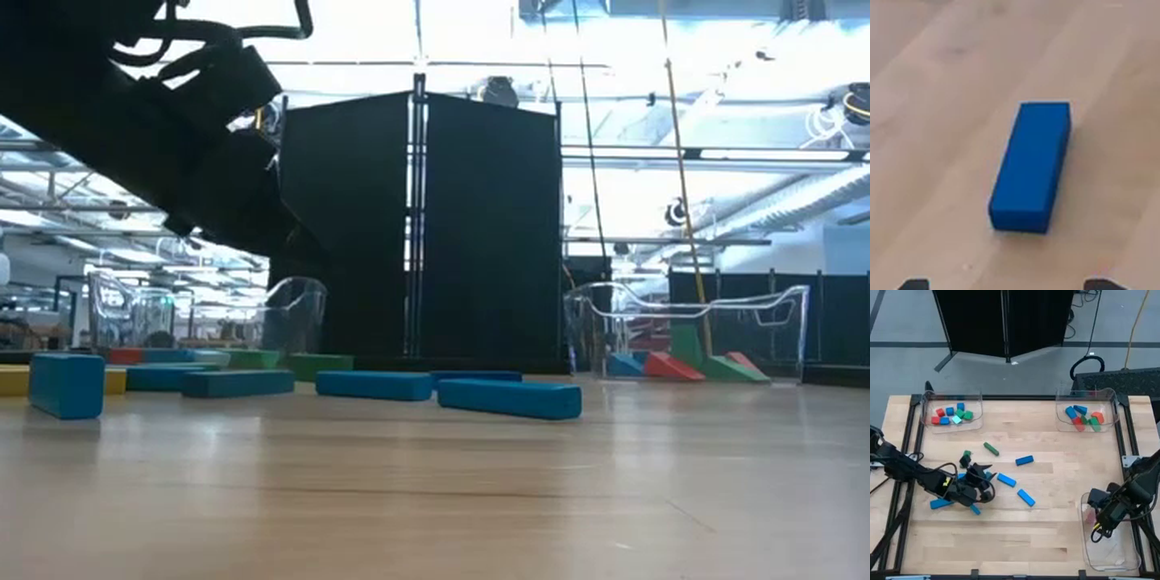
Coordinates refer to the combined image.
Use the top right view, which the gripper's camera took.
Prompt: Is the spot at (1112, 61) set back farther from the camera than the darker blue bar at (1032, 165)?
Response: Yes

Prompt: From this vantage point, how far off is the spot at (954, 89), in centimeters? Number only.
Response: 33.0

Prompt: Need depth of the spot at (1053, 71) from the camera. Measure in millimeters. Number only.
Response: 327

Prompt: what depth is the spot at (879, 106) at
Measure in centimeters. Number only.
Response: 32.9

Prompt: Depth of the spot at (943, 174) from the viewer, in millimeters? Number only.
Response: 276

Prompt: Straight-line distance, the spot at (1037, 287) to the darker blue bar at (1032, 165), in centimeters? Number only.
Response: 5.6

